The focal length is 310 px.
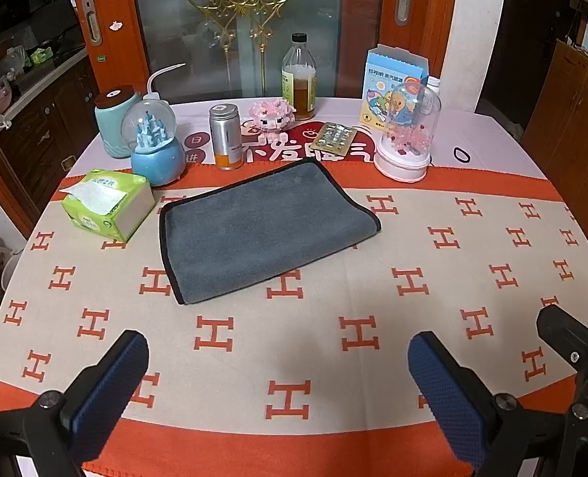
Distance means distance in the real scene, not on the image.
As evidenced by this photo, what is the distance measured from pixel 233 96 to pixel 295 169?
44.7cm

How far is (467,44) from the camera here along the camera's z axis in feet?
2.064

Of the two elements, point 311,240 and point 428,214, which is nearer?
point 311,240

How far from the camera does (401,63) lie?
0.521m

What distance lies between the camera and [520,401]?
0.286m

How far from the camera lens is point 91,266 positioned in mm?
402

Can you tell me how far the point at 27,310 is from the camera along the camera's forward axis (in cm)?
34.1

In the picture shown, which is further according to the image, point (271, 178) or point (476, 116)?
point (476, 116)

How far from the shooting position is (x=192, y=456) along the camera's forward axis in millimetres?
255

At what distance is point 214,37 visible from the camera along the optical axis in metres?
0.657

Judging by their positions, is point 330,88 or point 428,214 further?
point 330,88

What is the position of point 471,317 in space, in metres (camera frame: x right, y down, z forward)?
(0.246, 0.106, 0.368)

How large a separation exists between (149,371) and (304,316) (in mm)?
200

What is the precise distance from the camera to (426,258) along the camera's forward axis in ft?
1.411

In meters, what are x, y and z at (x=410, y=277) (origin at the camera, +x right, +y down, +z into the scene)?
(0.161, 0.053, 0.409)

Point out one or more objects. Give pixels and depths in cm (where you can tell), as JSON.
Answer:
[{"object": "blue box", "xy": [393, 81]}, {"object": "bottle", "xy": [300, 78], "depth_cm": 58.6}, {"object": "metal can", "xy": [225, 136], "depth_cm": 49.5}, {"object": "grey towel", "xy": [262, 227], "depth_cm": 44.1}, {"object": "blue snow globe", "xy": [156, 146], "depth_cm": 47.1}, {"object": "H-patterned tablecloth", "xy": [277, 359], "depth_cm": 33.4}]

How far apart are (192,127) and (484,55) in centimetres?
81.9

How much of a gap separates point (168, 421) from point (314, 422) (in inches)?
6.27
